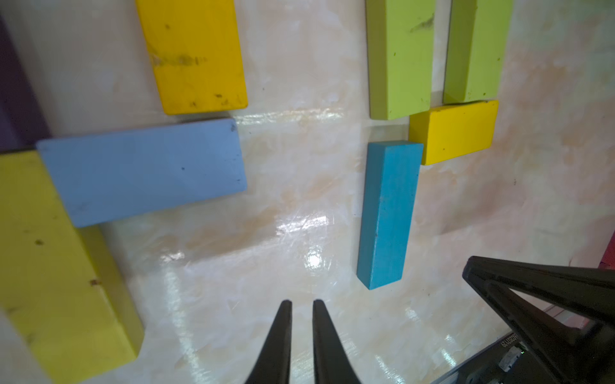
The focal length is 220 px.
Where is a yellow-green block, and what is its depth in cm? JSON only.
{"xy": [400, 20], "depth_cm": 9.9}
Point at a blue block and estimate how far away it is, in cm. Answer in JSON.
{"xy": [394, 157], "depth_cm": 12.1}
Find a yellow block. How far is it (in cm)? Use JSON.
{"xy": [453, 130], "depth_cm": 13.2}
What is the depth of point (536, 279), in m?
0.134
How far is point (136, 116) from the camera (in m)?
0.084
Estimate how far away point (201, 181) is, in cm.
8.5
